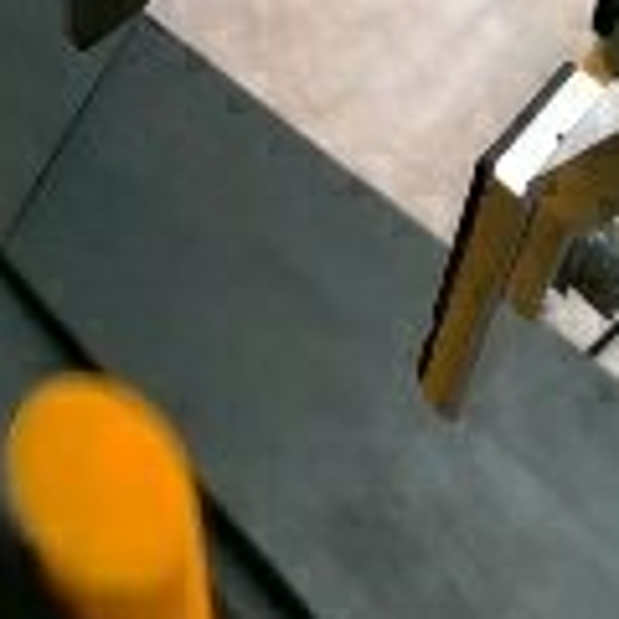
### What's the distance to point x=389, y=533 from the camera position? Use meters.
0.369m

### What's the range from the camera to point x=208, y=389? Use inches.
15.9in

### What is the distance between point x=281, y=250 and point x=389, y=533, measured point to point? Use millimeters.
150mm

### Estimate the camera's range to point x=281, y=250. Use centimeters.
46.6cm

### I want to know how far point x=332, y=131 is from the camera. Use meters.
0.618m

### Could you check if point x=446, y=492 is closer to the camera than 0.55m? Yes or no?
Yes

